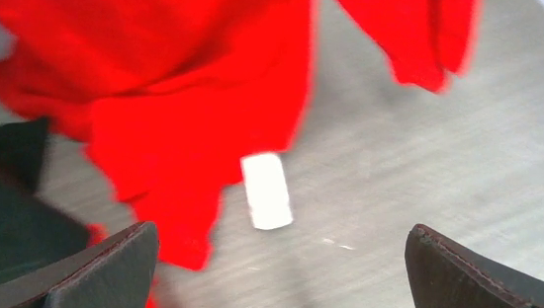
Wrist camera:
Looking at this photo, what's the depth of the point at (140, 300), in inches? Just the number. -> 5
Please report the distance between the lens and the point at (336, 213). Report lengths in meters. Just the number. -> 0.37
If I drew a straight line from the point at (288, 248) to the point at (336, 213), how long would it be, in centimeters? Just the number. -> 5
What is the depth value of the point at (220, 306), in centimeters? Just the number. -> 36
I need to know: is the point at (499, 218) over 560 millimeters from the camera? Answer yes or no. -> No.
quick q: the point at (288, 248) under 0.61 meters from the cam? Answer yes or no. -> Yes.
